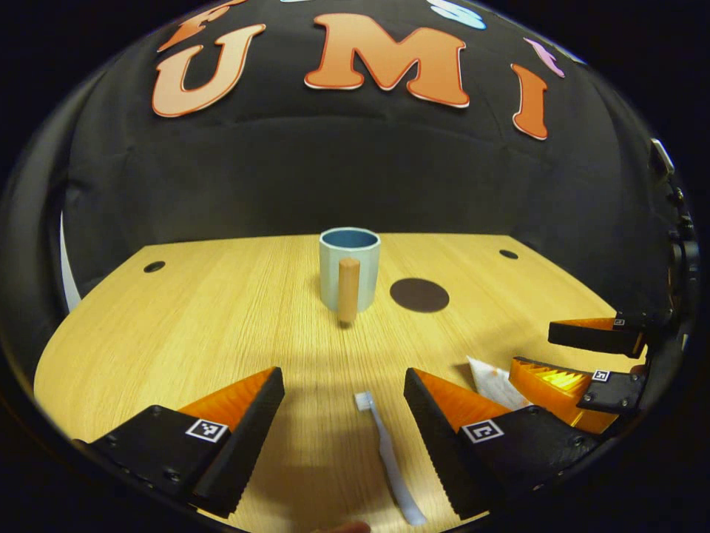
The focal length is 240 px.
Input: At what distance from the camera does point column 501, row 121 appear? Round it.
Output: 42 cm.
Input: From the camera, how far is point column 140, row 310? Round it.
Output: 32 cm.
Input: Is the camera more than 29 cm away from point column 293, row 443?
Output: No.
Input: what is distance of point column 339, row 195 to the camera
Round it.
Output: 54 cm.
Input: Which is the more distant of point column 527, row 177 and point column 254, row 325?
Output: Point column 527, row 177.
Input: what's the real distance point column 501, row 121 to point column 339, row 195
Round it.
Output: 52 cm.
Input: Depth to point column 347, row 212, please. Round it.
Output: 58 cm.
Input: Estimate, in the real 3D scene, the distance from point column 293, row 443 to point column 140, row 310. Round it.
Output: 41 cm.
